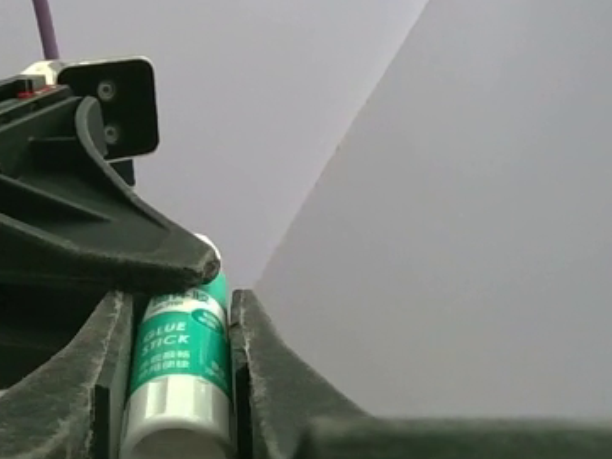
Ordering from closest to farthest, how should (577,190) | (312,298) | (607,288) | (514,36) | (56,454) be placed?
(56,454), (607,288), (577,190), (514,36), (312,298)

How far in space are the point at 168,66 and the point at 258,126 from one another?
0.139 metres

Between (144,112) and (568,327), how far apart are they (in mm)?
480

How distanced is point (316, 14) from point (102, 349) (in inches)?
27.41

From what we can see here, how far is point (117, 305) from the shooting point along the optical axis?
12.6cm

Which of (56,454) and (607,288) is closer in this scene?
(56,454)

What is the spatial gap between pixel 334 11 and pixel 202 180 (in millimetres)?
244

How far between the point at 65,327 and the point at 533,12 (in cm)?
70.4

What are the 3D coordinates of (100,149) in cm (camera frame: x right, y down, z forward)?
(-7.3, -2.8, 22.8)

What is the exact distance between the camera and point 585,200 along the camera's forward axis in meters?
0.645

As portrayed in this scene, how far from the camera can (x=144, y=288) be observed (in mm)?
137

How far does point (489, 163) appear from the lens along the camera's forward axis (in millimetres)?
718

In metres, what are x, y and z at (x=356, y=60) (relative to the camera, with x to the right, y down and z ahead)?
(0.059, -0.204, 0.811)

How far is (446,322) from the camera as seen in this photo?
27.45 inches

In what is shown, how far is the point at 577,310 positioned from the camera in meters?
0.622

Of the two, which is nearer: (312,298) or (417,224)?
(417,224)

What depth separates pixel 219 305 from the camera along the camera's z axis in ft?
0.437

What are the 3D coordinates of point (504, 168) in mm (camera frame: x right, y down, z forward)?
(199, -63, 706)

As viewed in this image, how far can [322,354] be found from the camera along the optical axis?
2.572 ft

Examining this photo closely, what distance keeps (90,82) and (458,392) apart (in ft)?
1.704

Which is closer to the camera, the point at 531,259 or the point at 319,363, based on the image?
the point at 531,259

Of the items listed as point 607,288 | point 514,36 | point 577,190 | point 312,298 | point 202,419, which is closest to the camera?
point 202,419

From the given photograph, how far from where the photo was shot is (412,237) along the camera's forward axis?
2.468 ft
